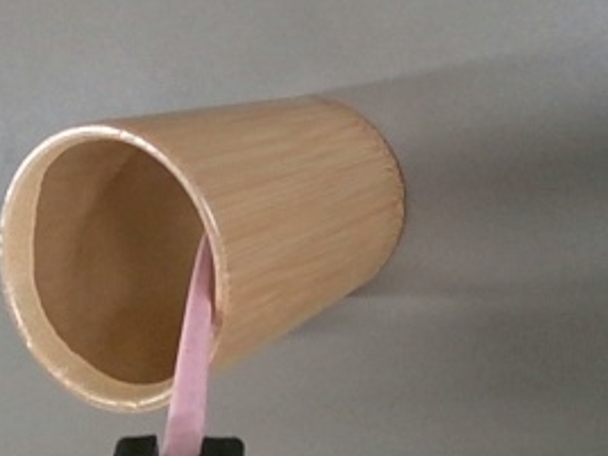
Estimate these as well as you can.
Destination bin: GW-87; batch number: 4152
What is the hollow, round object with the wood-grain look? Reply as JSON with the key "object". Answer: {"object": "cup"}
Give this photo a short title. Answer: Gripper at a wooden container
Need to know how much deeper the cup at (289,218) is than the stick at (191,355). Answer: 7.3 cm
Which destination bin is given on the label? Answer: The destination bin is GW-87.
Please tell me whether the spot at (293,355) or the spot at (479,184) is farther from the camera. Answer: the spot at (293,355)
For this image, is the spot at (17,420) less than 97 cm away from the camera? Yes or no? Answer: yes
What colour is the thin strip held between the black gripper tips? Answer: The thin strip is pink.
